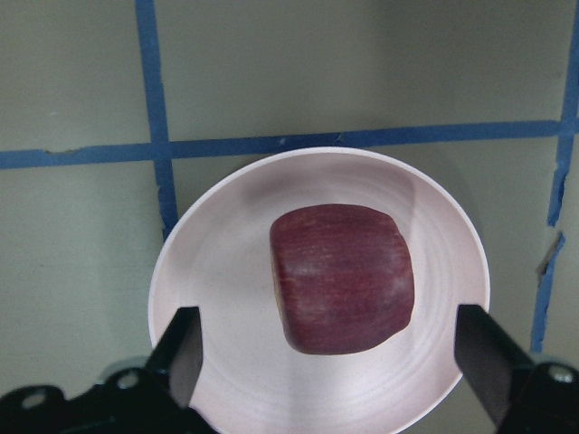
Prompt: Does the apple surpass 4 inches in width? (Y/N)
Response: N

